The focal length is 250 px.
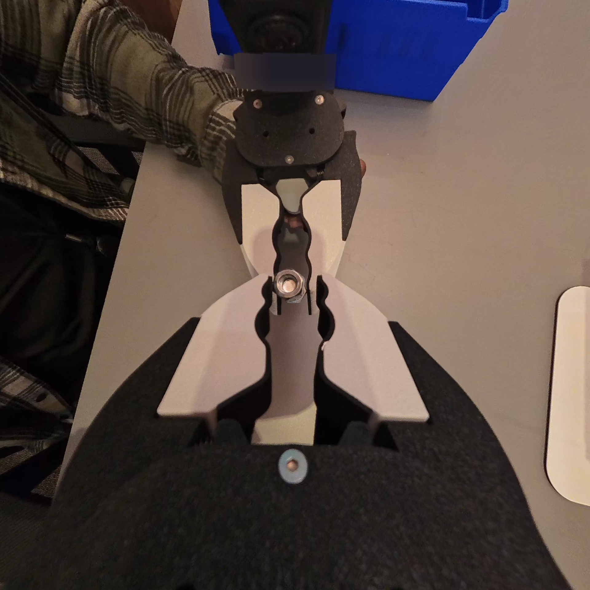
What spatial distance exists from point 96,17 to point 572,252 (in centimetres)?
57.4

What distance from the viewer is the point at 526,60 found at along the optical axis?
33.6cm

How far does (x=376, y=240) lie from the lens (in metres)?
0.299

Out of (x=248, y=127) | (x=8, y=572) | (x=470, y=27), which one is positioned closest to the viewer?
(x=248, y=127)

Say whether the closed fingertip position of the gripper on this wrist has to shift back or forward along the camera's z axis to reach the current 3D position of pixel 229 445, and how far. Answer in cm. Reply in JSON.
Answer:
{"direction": "back", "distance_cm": 9.1}

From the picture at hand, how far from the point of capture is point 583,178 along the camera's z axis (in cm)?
30.9

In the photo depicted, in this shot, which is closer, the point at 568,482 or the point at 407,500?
the point at 407,500

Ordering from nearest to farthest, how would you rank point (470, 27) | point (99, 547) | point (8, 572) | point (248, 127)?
point (99, 547)
point (248, 127)
point (470, 27)
point (8, 572)

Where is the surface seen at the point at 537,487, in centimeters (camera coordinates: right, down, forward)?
(25.0, 19.9, 25.5)

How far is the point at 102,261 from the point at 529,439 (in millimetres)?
566

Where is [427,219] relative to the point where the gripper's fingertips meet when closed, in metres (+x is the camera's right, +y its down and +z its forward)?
(0.163, -0.083, 0.159)

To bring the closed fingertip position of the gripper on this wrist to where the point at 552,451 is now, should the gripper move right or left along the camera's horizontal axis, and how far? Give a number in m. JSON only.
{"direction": "right", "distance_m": 0.267}

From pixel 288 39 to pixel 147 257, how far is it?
26.5 cm

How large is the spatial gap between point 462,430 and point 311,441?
240mm

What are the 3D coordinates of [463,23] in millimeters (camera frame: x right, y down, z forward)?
(161, -258, 236)

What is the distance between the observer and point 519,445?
10.30 inches

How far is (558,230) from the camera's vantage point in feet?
0.980

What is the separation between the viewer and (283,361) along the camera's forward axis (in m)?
0.278

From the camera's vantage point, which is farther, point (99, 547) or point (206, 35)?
point (206, 35)

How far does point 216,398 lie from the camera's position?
66mm

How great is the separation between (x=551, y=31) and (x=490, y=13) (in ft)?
0.717

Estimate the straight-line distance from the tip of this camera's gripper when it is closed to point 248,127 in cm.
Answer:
10.9

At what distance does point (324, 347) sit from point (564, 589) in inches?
2.42

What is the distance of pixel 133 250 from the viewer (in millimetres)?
299

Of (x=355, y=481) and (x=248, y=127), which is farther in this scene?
(x=248, y=127)

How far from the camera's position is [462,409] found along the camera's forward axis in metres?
0.064

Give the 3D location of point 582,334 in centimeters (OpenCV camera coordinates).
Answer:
(32.0, 4.4, 27.5)
